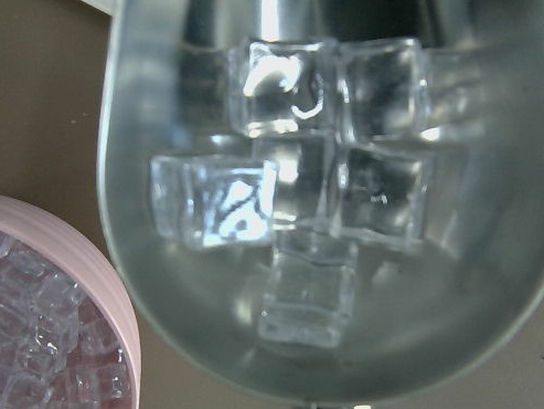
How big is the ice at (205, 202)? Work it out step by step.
Actual size ~ 2.5 cm
Opposite edges: (151, 202), (272, 202)
Size in pixels = 272 - 151 = 121 px
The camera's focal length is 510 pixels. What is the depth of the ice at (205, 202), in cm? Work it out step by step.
Depth = focal length * actual size / size in pixels = 510 * 2.5 / 121 = 10.5 cm
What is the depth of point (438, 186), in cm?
11.8
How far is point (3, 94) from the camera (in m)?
0.300
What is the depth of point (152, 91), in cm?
10.2
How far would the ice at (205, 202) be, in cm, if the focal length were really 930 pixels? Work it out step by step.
Depth = focal length * actual size / size in pixels = 930 * 2.5 / 121 = 19.2 cm
